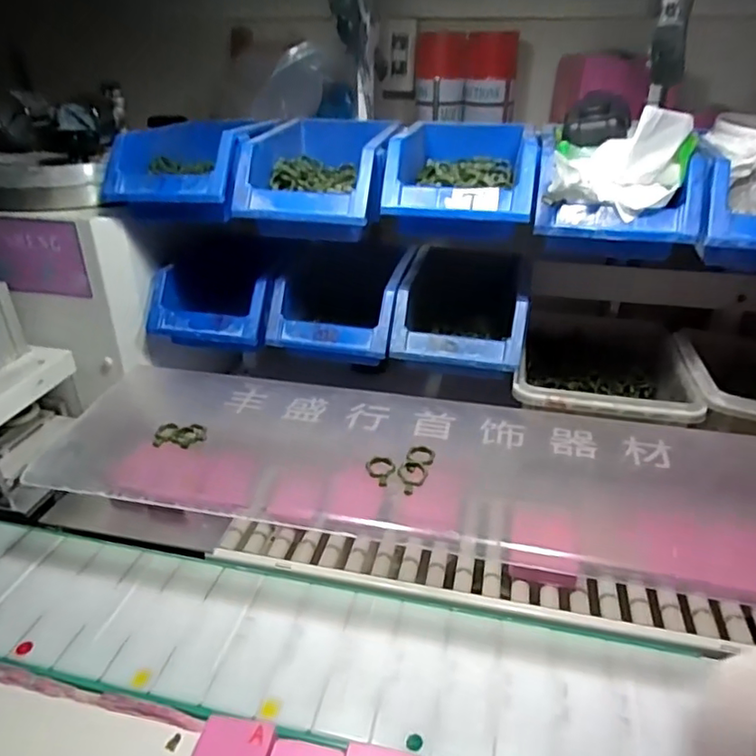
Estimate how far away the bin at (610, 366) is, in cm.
58.8
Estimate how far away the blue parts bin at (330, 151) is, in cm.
57.8
